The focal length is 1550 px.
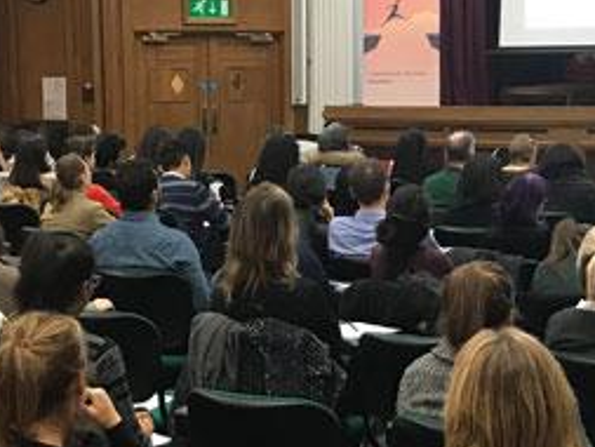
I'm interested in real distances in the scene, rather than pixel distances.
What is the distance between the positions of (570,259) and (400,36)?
823 centimetres

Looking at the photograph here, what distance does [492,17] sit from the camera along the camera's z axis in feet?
47.9

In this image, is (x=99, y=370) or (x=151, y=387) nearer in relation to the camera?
(x=99, y=370)

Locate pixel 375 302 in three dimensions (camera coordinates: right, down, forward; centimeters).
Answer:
(28, 28, 555)

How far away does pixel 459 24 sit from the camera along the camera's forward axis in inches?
572

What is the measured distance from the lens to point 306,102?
14544 mm

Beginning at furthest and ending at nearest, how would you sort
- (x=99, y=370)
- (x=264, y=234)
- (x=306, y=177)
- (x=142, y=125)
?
(x=142, y=125) > (x=306, y=177) > (x=264, y=234) > (x=99, y=370)

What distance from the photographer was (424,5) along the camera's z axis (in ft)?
45.6

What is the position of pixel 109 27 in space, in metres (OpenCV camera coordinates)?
(-1.66, -1.73, 13.83)

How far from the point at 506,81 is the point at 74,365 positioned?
12192 millimetres

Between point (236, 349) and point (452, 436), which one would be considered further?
point (236, 349)

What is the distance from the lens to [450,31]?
1454 centimetres

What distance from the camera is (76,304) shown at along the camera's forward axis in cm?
465

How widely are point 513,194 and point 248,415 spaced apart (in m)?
3.67

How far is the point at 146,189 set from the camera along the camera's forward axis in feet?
21.1

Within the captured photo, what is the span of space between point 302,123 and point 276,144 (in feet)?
19.4

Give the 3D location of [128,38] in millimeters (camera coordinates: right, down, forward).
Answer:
(-1495, -1629, 13870)

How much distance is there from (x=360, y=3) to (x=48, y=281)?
1010 cm

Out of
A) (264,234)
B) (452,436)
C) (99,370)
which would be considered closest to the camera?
(452,436)

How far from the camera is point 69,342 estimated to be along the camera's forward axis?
3233 mm

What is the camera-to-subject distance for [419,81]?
45.6 feet

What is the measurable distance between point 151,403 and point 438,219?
300 cm
